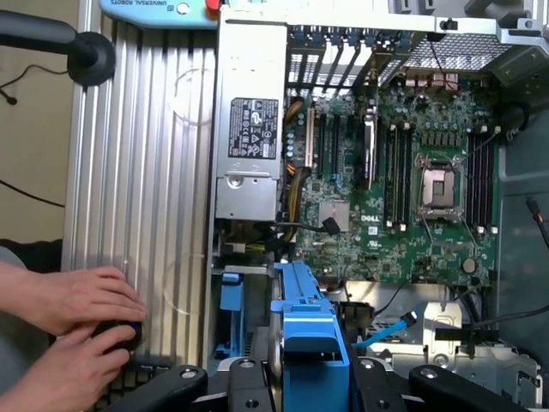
The Euclidean distance from the disk at (x=302, y=335) to pixel (x=15, y=216) measures 164.4 centimeters.
Comparing the disk at (x=302, y=335) with pixel (x=469, y=231), the nearer to the camera is the disk at (x=302, y=335).
In this image, the depth of pixel (x=15, y=73) is roughly 139.7 centimeters.
Judging by eye, pixel (x=15, y=216) is 135.8 centimeters from the camera.
